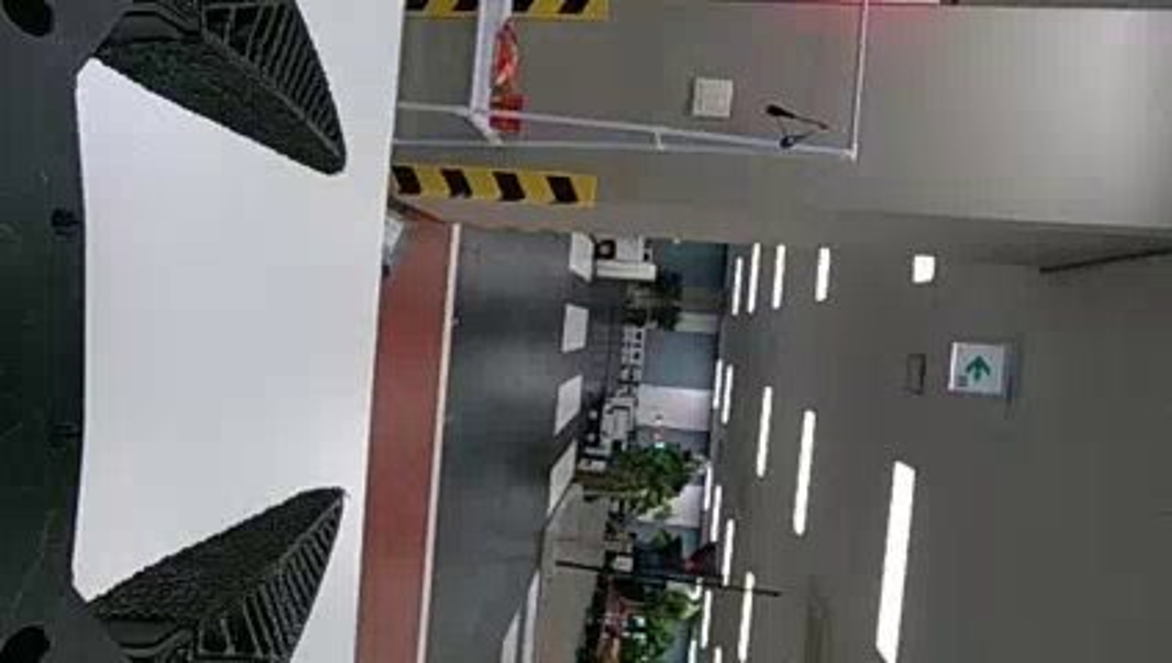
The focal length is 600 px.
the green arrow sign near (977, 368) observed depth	2.7 metres
